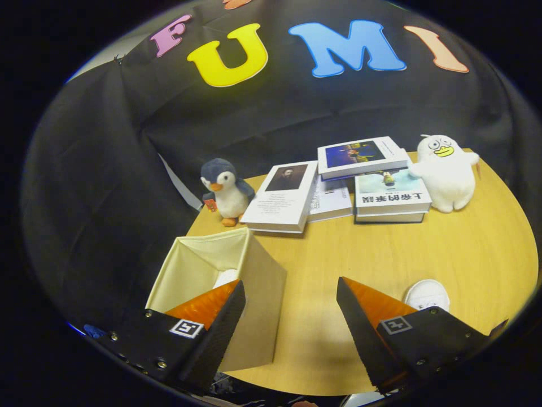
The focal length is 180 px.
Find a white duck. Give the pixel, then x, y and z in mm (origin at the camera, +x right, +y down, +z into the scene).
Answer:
[445, 169], at (357, -88, 250)

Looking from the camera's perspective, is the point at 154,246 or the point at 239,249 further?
the point at 154,246

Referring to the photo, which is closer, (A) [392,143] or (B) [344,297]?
(B) [344,297]

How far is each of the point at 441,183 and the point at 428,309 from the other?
1.191 feet

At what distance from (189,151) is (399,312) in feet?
3.271

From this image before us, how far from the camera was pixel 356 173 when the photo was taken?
1.378ft

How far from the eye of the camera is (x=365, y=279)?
290mm

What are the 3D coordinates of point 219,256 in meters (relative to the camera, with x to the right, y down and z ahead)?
(-0.110, 0.124, 0.363)

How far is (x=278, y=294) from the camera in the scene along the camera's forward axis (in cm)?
31.7

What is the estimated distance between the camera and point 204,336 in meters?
0.066

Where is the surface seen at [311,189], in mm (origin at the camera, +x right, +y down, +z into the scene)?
(109, -43, 487)

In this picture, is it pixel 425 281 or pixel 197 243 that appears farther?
pixel 197 243

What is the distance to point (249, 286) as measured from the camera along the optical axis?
234 millimetres

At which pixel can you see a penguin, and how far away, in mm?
[227, 191], 508 mm

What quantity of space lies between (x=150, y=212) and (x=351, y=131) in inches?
40.32

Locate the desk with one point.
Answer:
(488, 249)

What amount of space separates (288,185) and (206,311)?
0.449 metres

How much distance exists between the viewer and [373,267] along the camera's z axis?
11.79 inches

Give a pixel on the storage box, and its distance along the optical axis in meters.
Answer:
[262,294], 0.264 meters

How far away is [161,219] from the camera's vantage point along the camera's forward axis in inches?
34.57

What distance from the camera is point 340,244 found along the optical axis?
37.6 cm
